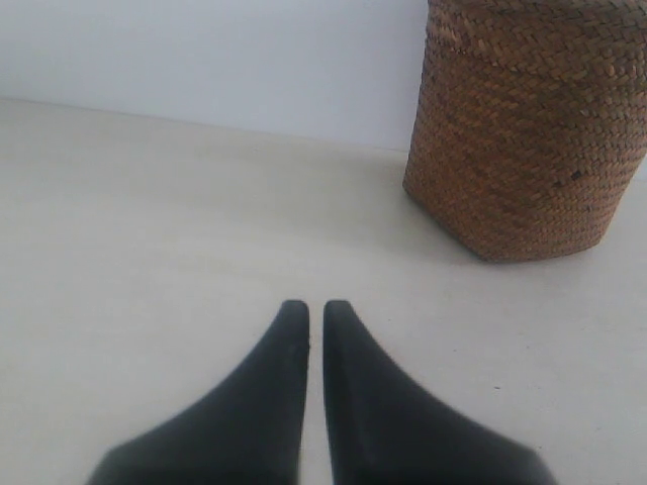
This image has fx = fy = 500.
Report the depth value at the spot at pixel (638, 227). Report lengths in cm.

59.3 centimeters

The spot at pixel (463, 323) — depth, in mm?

410 millimeters

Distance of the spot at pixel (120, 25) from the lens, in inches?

23.4 inches

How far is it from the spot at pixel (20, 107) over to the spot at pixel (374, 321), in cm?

54.5 centimeters

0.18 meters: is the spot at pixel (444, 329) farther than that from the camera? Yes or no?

yes

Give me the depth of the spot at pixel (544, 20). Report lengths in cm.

36.3 centimeters

